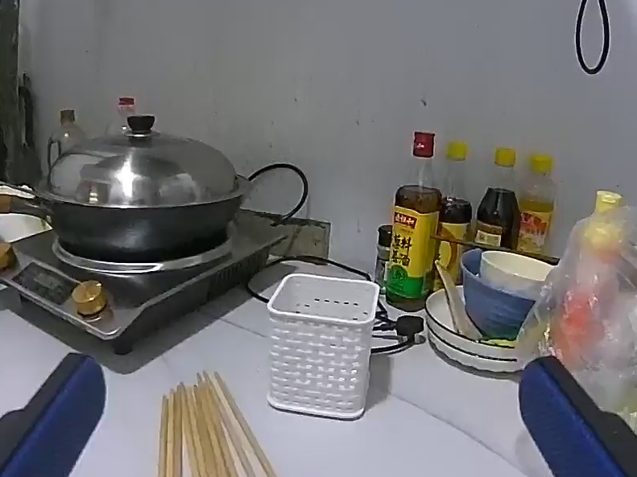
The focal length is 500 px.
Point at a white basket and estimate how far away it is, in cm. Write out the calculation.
Location: (325, 332)
Opposite edges: (270, 339), (369, 351)
Size in the image = sqrt((369 - 270)^2 + (351 - 339)^2) = 100 px
Physical size: about 9.5 cm
Distance = focal length * physical size / size in the image = 500 * 9.5 / 100 = 47.5 cm
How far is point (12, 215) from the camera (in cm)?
78.2
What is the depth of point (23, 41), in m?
1.175
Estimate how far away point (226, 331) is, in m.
0.642
